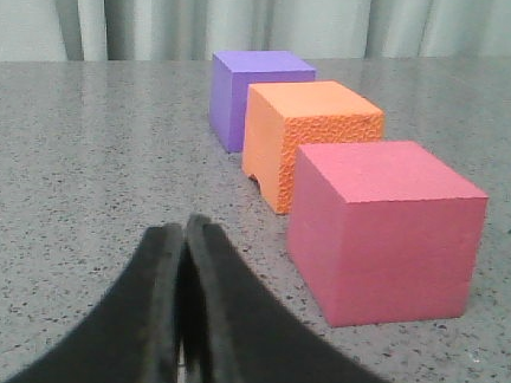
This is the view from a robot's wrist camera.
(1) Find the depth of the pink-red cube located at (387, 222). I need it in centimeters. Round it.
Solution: Estimated at 23 centimeters.
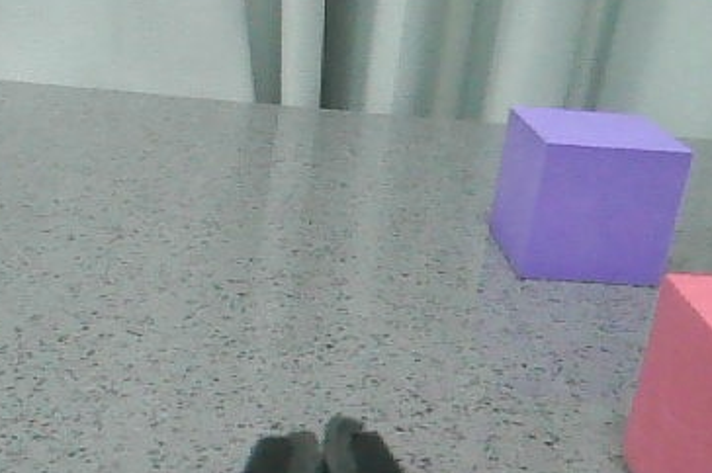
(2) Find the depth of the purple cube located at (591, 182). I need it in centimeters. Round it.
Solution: Estimated at 39 centimeters.
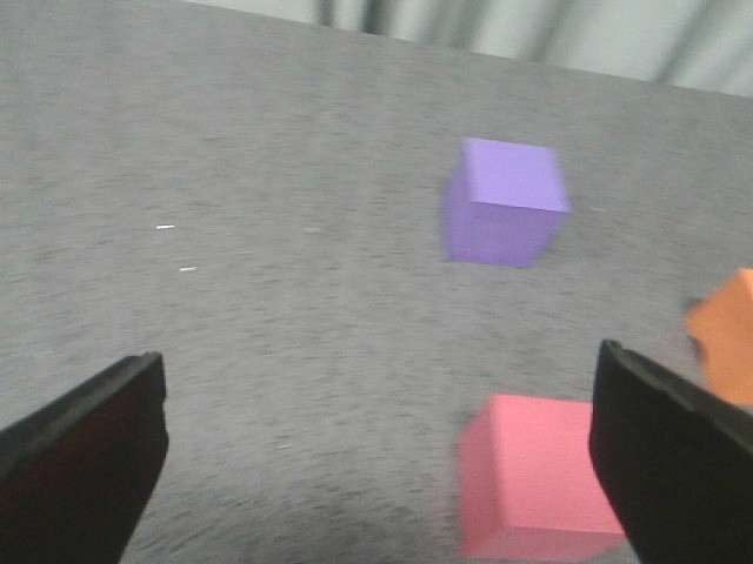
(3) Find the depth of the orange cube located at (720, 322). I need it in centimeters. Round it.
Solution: Estimated at 37 centimeters.
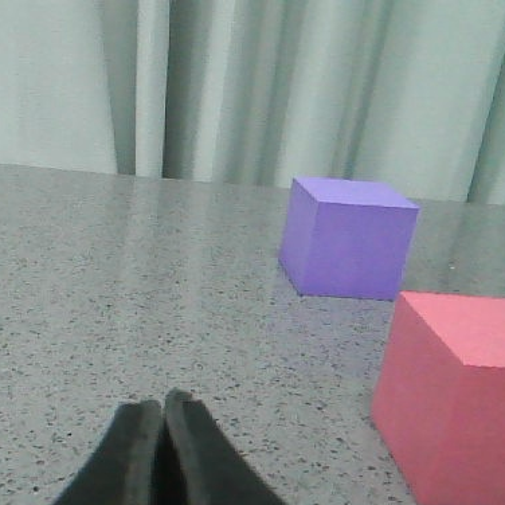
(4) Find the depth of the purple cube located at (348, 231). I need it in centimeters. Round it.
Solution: Estimated at 39 centimeters.
